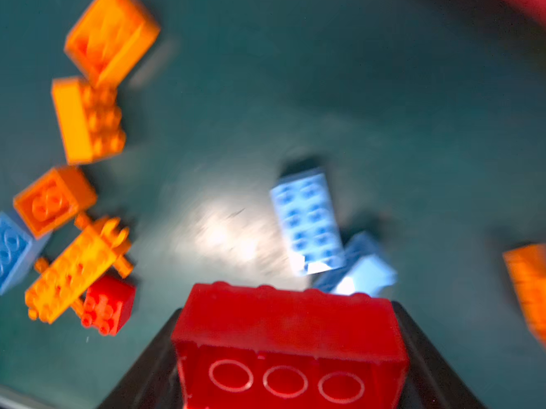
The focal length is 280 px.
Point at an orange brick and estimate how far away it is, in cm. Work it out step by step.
Position in the image: (60, 194)
Opposite edges: (23, 220), (85, 178)
Size in the image = sqrt((85 - 23)**2 + (220 - 178)**2) = 75 px
Physical size ~ 5.5 cm
Distance = focal length * physical size / size in the image = 280 * 5.5 / 75 = 20.5 cm
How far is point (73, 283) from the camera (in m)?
0.222
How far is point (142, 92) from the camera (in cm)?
20.6
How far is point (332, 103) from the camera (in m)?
0.189
